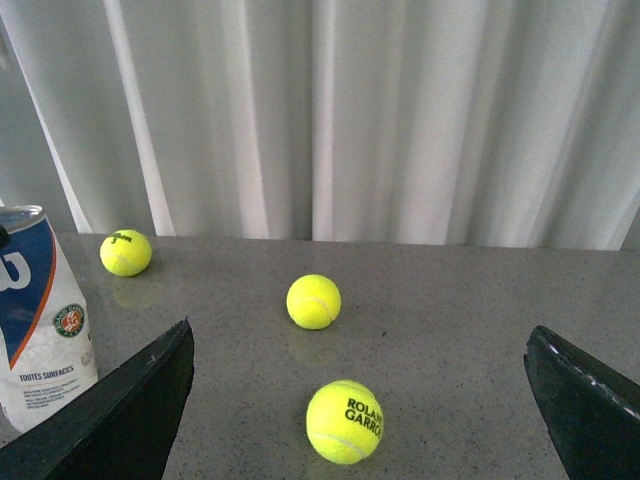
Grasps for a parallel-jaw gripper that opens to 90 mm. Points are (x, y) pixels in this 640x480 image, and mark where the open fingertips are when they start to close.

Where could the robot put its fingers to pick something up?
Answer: [[279, 304], [348, 301]]

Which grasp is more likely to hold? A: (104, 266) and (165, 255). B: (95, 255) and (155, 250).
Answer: B

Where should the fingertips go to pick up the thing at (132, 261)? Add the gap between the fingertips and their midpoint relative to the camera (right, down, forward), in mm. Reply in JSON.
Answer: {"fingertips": [[95, 257], [155, 249]], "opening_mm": 84, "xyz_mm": [-293, 13, 597]}

